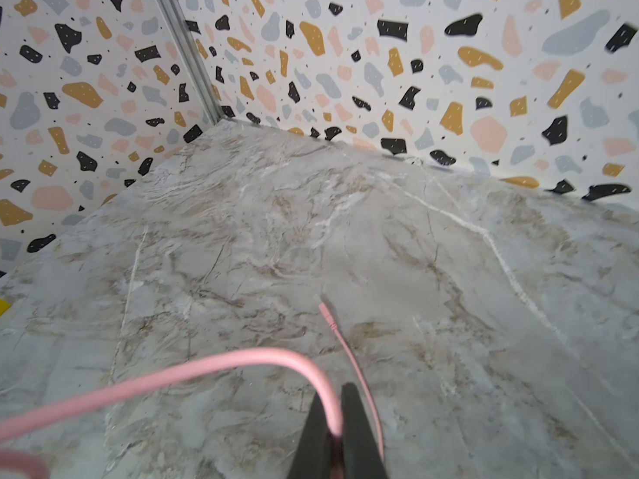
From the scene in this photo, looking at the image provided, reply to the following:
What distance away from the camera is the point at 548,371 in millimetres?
291

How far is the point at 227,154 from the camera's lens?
67.9 cm

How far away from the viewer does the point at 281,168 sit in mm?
606

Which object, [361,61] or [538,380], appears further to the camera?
[361,61]

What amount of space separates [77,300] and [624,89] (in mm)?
808

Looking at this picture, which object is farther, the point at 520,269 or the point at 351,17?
the point at 351,17

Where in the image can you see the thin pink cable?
(196, 371)

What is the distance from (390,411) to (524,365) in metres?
0.150

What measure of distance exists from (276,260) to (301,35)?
1.335ft

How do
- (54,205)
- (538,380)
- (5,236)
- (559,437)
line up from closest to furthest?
(559,437) < (538,380) < (5,236) < (54,205)

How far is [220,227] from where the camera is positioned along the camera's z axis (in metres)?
0.524

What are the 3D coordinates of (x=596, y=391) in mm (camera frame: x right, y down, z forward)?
(271, 139, 273)

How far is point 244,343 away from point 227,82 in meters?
0.635

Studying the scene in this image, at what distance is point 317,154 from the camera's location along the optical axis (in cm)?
61.9

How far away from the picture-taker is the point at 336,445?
0.075 metres

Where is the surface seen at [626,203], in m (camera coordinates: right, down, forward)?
(0.466, -0.052, 0.414)

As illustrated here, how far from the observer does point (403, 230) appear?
17.47 inches

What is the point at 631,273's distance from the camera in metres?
0.338
